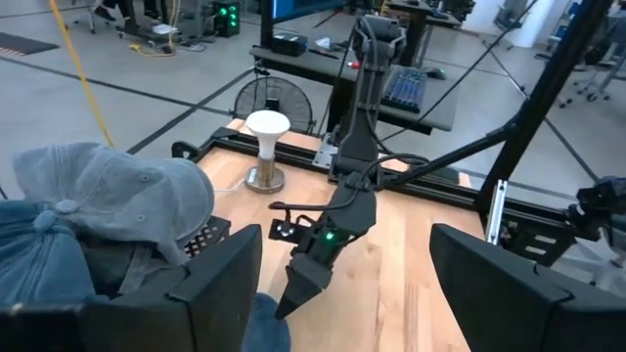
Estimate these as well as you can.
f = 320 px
Measured from the camera, the closer of the spot at pixel (292, 219) and the spot at pixel (559, 224) is the spot at pixel (292, 219).
The spot at pixel (158, 61) sits 376.6 centimeters from the camera.
Going straight from the spot at pixel (292, 219) to the spot at pixel (158, 61) covers 389.2 centimeters.
Of the spot at pixel (152, 240) and the spot at pixel (216, 153), the more distant from the viewpoint is the spot at pixel (216, 153).
A straight line from the spot at pixel (559, 224) to the spot at pixel (541, 212) would be 4.7 centimeters long.
In camera coordinates, the spot at pixel (541, 212) has a depth of 81.2 centimeters.
Looking through the camera, the spot at pixel (278, 115) is about 71.1 centimeters away.
